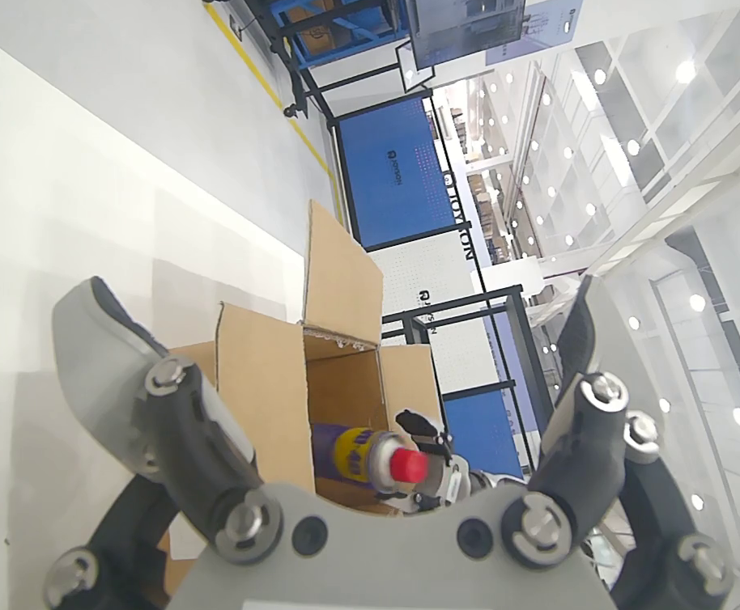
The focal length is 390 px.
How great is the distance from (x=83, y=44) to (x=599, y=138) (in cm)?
537.5

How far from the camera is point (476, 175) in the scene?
5.483m

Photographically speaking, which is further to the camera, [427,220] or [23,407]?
[427,220]

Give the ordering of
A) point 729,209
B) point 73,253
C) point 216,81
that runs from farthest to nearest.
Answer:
point 729,209
point 216,81
point 73,253

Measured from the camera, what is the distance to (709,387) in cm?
458.2

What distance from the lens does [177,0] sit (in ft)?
5.348

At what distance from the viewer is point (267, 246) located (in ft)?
2.168

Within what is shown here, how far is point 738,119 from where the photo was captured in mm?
3410

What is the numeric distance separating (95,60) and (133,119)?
0.200 m

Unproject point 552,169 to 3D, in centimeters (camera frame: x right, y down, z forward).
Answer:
(267.5, -197.3, 532.7)

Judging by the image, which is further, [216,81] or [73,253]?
[216,81]

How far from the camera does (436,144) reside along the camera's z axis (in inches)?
145.16

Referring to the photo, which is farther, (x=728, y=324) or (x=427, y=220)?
(x=728, y=324)

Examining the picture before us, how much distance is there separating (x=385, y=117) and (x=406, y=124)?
0.781 feet

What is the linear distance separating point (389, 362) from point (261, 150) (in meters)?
2.013

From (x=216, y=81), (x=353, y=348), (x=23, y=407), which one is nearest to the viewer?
(x=23, y=407)

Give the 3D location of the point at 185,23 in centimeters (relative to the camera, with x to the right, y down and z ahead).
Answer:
(-85.9, -129.7, 166.8)

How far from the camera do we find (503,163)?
213.60 inches

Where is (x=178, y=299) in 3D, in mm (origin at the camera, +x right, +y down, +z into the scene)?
(-206, -6, 429)

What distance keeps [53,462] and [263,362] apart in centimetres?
16.5

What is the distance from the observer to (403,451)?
16.84 inches

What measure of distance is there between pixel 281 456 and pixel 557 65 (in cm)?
590.8

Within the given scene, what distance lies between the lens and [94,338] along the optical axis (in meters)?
0.088
